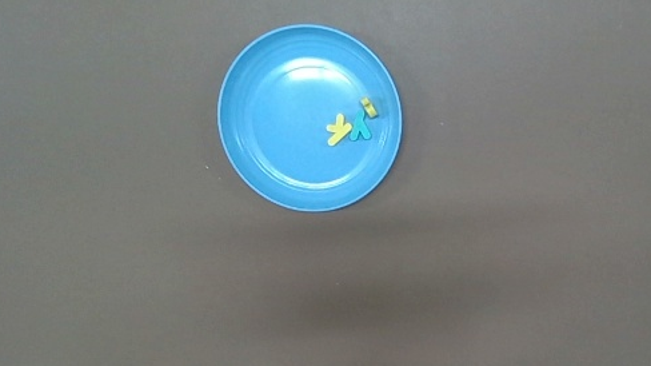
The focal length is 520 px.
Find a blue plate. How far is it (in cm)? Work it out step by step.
Location: (302, 75)
Edges: (309, 26), (309, 210)
Size in the image = 210 - 26 = 184 px
Actual size ≈ 19.7 cm
Distance = focal length · actual size / size in the image = 520 · 19.7 / 184 = 55.7 cm
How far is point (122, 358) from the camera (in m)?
0.653
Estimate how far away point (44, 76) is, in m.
0.559
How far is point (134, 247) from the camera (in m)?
0.614
